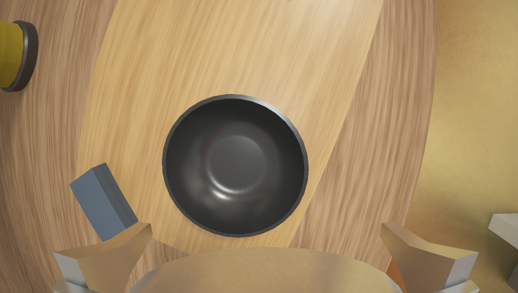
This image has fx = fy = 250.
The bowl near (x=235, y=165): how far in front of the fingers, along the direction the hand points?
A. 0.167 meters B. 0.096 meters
B
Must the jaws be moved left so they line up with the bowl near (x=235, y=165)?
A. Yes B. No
A
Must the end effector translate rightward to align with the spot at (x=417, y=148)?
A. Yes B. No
A
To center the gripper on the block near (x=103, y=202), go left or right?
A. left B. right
A
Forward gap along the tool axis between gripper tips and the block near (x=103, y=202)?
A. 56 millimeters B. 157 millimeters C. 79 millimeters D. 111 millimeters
C
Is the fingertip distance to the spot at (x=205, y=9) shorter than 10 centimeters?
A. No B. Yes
A
